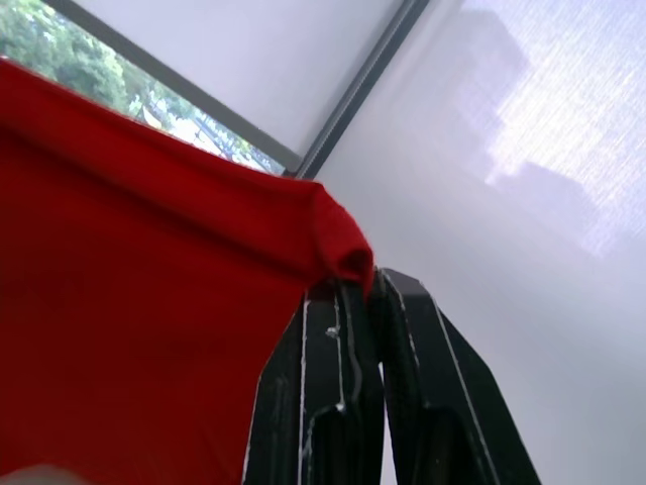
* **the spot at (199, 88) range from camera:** 71 centimeters
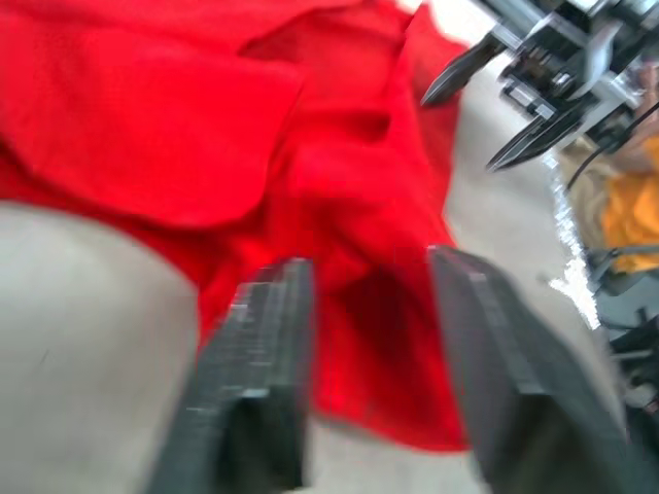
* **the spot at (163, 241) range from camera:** 12 centimeters
